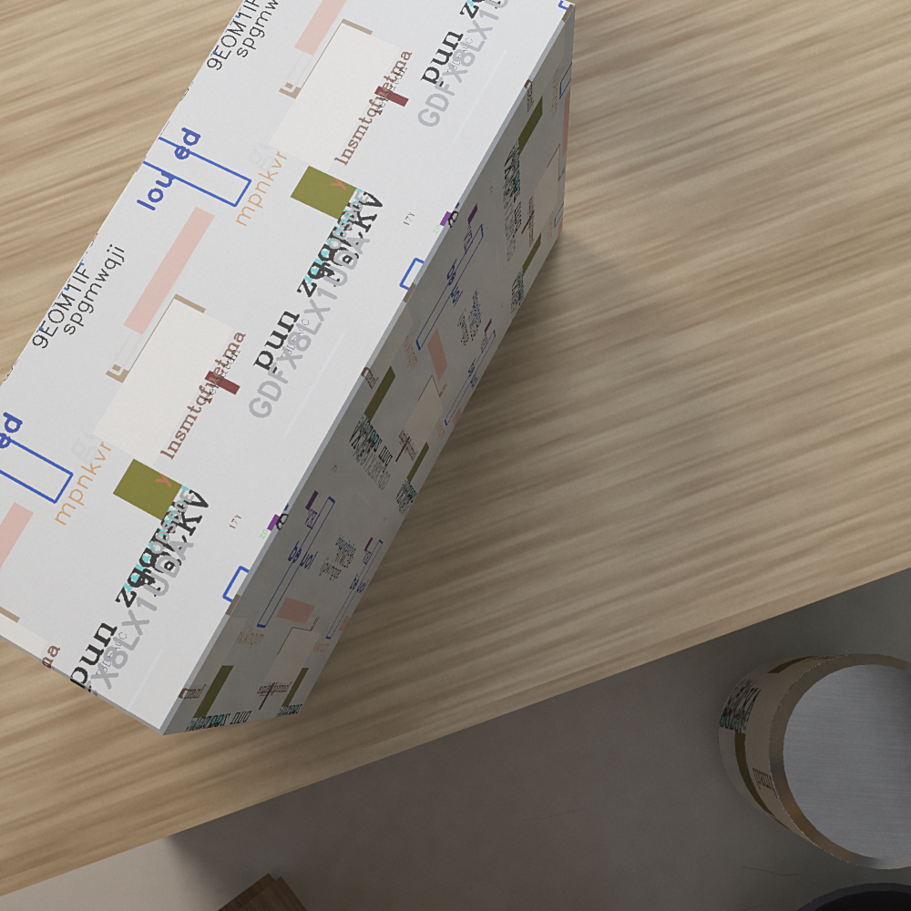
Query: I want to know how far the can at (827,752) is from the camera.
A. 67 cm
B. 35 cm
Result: B
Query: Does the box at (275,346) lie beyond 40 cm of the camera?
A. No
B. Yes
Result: A
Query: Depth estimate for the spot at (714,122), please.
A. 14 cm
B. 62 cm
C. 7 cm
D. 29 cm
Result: D
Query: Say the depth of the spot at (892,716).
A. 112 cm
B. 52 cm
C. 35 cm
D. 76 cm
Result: C
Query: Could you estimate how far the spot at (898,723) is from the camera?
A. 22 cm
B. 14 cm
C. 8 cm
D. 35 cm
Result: D
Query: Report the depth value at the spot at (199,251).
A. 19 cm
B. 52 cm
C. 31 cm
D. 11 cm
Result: A
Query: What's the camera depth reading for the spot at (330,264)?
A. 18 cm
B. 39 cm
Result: A
